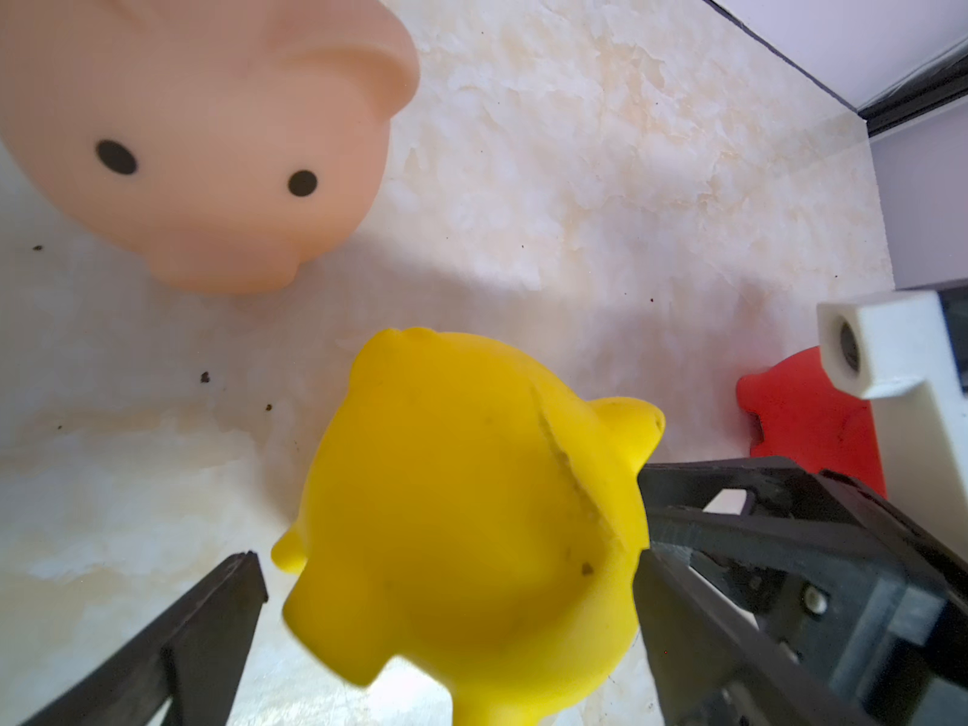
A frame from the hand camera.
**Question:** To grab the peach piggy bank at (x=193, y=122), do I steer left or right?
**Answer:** left

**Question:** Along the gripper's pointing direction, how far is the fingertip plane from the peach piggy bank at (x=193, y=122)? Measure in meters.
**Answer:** roughly 0.036 meters

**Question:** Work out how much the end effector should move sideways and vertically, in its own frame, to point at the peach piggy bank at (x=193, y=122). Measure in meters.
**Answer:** 0.054 meters to the left / 0.089 meters up

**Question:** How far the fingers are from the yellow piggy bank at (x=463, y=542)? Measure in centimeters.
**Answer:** roughly 0.9 centimeters

